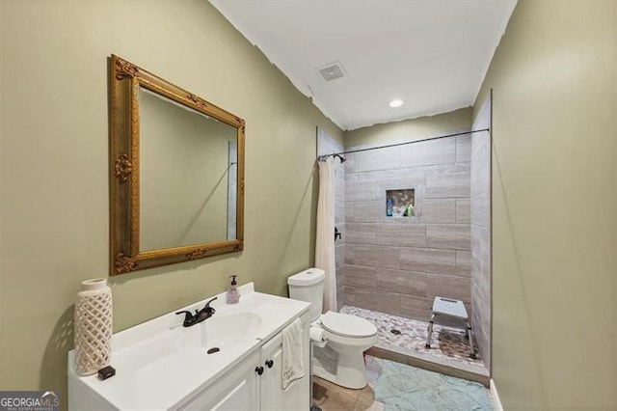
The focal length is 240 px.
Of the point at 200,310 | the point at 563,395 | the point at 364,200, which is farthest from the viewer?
the point at 364,200

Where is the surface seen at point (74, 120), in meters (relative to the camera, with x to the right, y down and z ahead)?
(-0.85, -0.31, 0.86)

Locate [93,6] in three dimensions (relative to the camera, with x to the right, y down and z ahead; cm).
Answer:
(-83, -77, 92)

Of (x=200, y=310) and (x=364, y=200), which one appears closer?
(x=200, y=310)

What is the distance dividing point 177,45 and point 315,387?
249 cm

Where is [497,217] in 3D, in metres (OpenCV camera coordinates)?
(1.35, 0.09, 1.70)

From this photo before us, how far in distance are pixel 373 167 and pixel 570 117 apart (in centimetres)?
241

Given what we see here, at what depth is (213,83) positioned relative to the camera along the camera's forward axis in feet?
4.65

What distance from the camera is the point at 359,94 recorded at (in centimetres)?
251

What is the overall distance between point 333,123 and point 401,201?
1345 millimetres

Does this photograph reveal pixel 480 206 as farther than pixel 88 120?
Yes

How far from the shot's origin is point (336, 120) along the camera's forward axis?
3.16 m

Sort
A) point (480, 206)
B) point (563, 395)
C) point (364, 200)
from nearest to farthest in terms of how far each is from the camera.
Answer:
point (563, 395)
point (480, 206)
point (364, 200)

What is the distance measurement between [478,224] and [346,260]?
1643mm

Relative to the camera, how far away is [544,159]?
3.37 ft

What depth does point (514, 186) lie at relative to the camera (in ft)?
4.50

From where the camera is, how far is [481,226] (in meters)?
2.18

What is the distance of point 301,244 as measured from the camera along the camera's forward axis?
2.29m

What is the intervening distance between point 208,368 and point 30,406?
1.83 ft

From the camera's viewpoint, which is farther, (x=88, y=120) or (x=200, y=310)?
(x=200, y=310)

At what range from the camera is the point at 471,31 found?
5.41ft

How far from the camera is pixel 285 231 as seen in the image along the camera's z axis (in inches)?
81.5

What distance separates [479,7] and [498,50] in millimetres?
387
